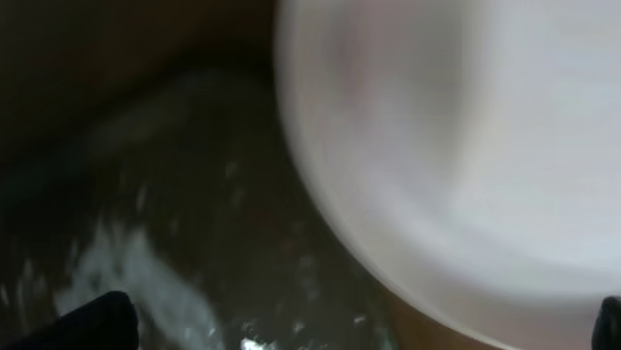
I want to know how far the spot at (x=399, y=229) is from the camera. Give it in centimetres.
Around 19.6 centimetres.
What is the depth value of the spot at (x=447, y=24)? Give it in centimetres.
Roughly 16.6 centimetres.
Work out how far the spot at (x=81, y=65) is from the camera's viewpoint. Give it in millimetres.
It's about 275 millimetres away.
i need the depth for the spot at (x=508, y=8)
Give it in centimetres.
I'd estimate 15.4 centimetres.
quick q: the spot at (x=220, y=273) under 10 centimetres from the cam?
no
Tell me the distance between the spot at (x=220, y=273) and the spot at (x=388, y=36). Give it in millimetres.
Around 158 millimetres, point to point.
